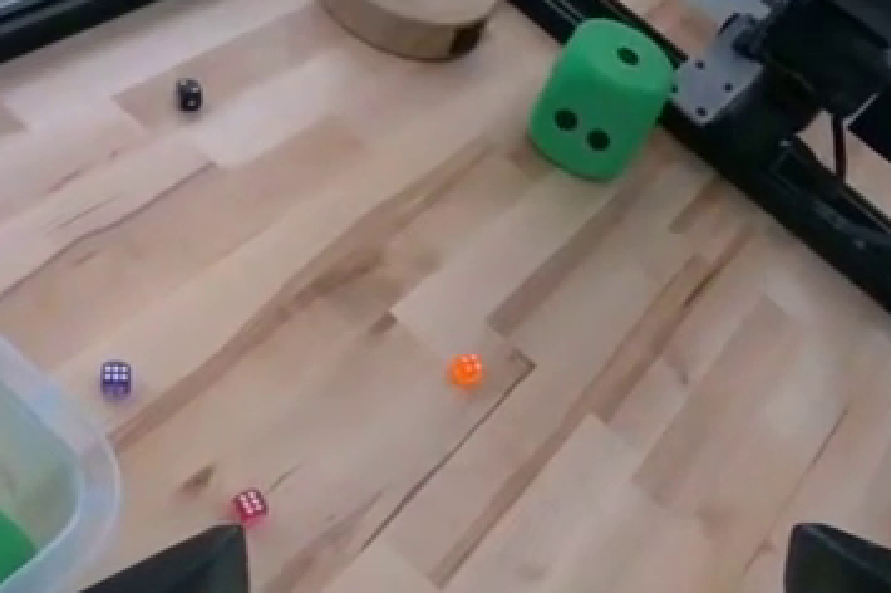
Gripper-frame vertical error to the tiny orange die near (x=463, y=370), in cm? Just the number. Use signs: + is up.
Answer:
-9
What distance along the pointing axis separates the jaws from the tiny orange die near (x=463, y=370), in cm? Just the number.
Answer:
37
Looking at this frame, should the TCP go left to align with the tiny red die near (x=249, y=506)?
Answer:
Yes.
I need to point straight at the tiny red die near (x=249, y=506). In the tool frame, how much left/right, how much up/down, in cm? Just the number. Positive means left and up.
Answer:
[11, -13]
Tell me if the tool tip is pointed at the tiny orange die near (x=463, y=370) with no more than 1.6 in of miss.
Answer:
No.
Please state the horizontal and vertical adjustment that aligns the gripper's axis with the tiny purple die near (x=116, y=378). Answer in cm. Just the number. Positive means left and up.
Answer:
[18, -7]
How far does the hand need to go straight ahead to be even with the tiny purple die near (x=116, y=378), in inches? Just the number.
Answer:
11
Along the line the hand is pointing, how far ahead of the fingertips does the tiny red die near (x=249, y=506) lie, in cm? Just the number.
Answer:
27
